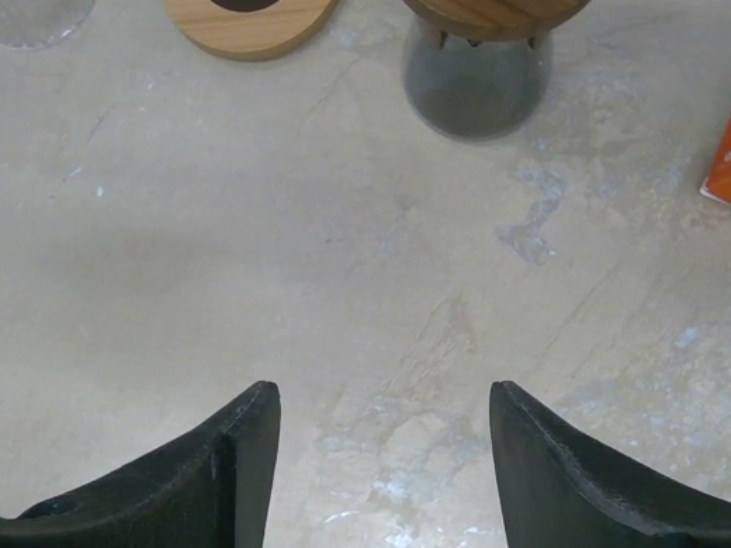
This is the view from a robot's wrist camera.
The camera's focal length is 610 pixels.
the round wooden disc near (x=256, y=35) lateral offset ... 8.1cm left
axial distance tip to the round wooden disc near (x=256, y=35) ... 29.7cm
